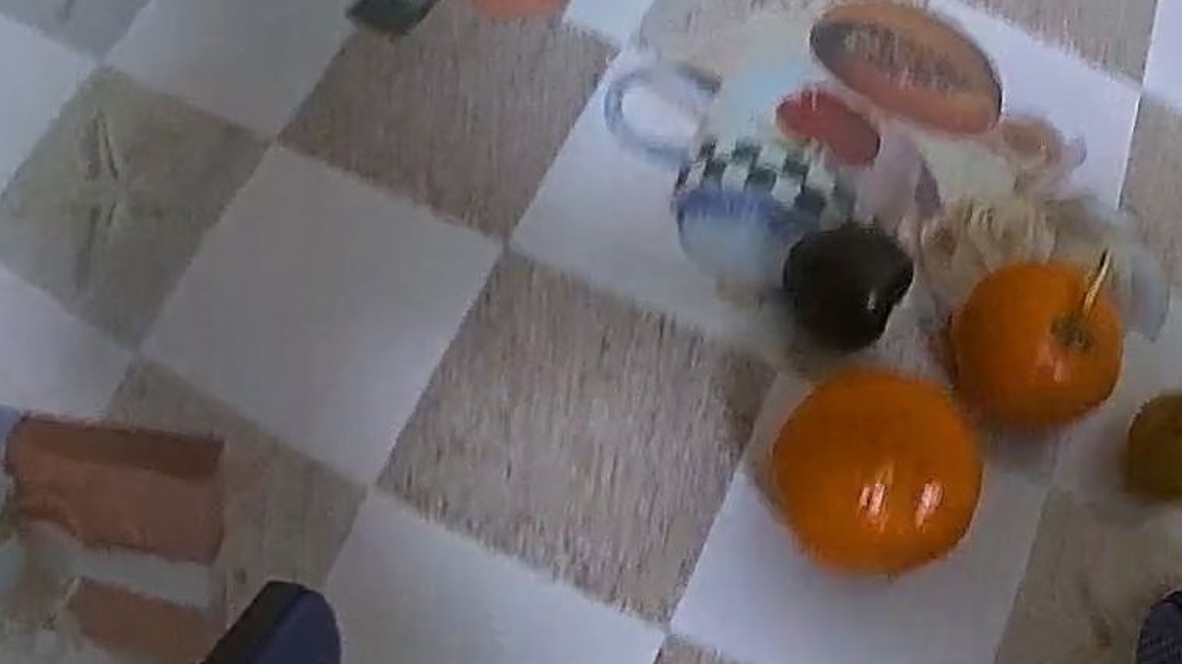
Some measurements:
Q: Which vertical rule-of-thirds line is the dark cherry near (847, 276) nearer to: left or right?
A: Right.
Q: Panning which way, right or left, would bring the dark cherry near (847, 276) through the centre of the view before it exits?
A: Right.
